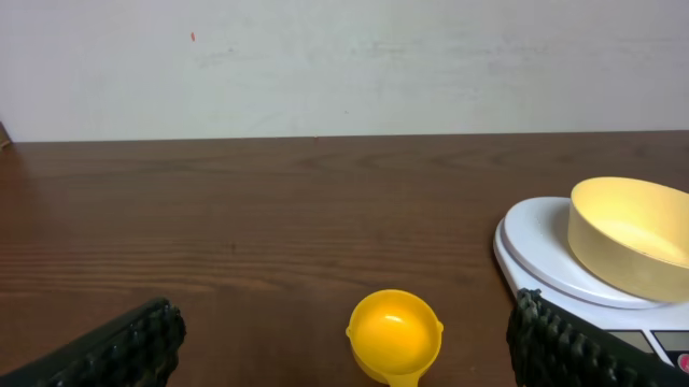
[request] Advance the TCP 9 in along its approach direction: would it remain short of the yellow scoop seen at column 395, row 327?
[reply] No
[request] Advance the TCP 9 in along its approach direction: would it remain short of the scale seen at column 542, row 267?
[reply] No
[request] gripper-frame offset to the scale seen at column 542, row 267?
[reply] Right by 6.4 in, down by 4.3 in, forward by 6.4 in
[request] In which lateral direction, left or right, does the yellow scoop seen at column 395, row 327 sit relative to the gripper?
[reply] Right
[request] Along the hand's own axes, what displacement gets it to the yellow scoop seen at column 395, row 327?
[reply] Right by 1.5 in, down by 5.5 in, forward by 5.0 in
